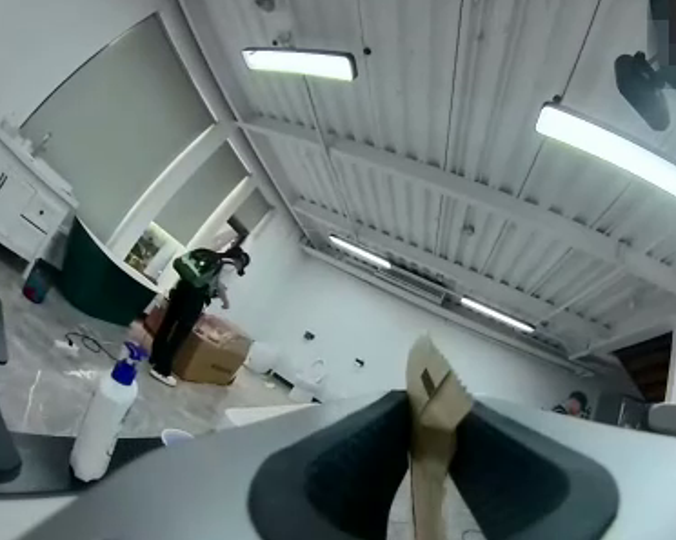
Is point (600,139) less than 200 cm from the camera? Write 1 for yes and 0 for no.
1
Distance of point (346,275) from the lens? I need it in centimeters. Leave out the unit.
539.7
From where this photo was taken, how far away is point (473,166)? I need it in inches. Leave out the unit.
81.7
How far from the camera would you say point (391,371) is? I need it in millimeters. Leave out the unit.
4445
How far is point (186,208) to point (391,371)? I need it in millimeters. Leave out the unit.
3937
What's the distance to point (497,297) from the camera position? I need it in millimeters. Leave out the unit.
3425
